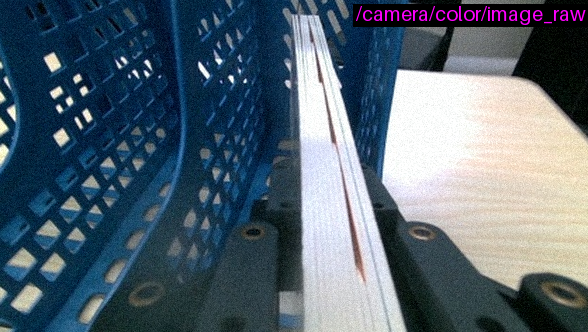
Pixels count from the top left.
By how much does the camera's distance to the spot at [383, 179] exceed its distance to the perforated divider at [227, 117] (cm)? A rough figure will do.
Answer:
7 cm.
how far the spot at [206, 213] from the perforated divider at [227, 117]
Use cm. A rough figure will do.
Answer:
6 cm.
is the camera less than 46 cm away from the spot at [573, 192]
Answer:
Yes.
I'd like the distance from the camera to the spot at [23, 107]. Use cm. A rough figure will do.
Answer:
14 cm.
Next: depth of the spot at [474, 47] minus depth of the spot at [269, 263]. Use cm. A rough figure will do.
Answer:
125 cm.
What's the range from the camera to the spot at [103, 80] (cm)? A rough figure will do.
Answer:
19 cm.
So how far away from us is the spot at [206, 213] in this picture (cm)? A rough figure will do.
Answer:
16 cm.
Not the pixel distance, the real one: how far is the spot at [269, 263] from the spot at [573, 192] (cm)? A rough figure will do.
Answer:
29 cm.
